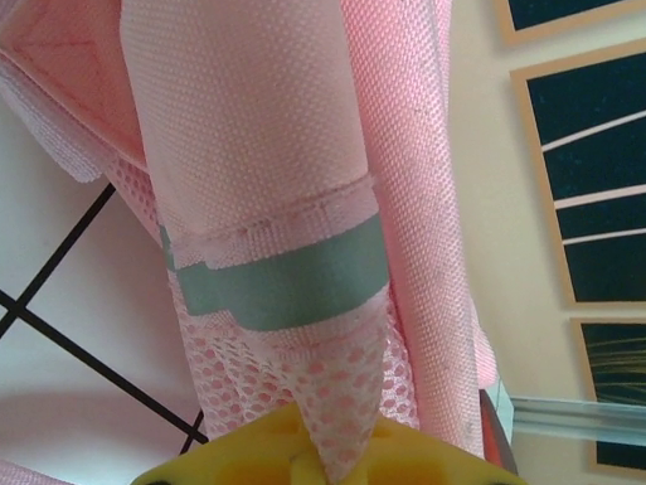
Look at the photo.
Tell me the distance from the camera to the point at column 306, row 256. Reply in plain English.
The range from the camera to the point at column 306, row 256 is 6.3cm.
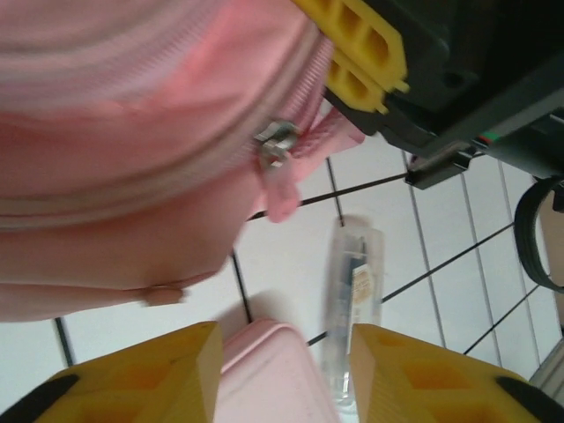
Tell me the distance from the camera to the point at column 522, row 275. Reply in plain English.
The range from the camera to the point at column 522, row 275 is 46.4cm.
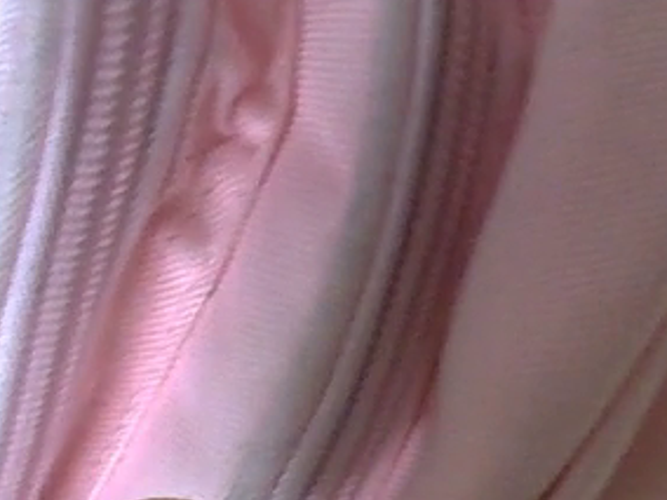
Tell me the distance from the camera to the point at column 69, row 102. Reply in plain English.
The range from the camera to the point at column 69, row 102 is 11.1cm.
